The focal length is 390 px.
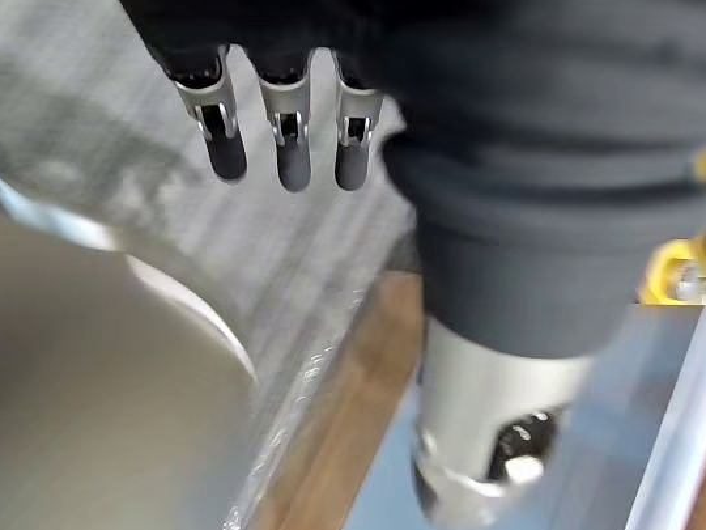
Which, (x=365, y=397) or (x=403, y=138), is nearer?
(x=403, y=138)

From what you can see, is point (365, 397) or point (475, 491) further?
point (365, 397)

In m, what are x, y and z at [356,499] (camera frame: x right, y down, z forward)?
(0.005, 0.333, 0.553)

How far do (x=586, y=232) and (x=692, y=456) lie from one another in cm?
31.2

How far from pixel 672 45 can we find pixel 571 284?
0.126ft

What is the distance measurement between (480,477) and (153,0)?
13.6cm

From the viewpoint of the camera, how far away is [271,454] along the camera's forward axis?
0.56 meters

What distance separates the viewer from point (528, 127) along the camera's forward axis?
5.7 centimetres

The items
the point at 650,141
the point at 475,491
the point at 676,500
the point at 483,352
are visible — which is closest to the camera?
the point at 650,141

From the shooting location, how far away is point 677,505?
26.0 centimetres

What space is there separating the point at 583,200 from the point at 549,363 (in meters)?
0.04

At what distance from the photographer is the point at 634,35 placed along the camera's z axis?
0.05m

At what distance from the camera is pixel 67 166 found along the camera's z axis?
0.42 metres

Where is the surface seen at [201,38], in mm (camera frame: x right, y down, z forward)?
(-30, -44, 79)

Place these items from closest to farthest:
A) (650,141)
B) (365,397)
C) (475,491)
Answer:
(650,141) < (475,491) < (365,397)

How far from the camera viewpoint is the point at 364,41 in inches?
2.48

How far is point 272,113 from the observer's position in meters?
0.14

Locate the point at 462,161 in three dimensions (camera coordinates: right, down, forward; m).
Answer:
(0.018, -0.017, 0.067)

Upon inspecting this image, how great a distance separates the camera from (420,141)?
7.0 centimetres

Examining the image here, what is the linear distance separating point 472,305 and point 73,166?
48.3 centimetres

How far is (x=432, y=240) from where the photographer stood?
0.260 ft

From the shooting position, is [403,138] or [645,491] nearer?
[403,138]
